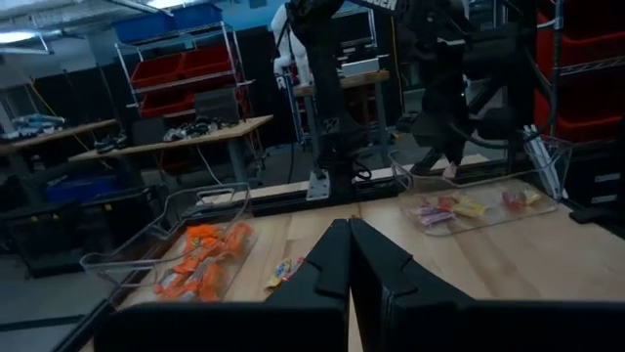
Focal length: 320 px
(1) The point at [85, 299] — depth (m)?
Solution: 1.95 m
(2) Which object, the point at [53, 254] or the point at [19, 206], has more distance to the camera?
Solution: the point at [19, 206]
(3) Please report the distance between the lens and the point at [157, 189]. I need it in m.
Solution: 2.37 m
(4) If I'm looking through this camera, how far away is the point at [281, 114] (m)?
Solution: 3.69 m
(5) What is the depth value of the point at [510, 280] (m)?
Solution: 0.38 m
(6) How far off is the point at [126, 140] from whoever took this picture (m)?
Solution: 2.80 m
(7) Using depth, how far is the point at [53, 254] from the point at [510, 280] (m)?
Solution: 2.98 m
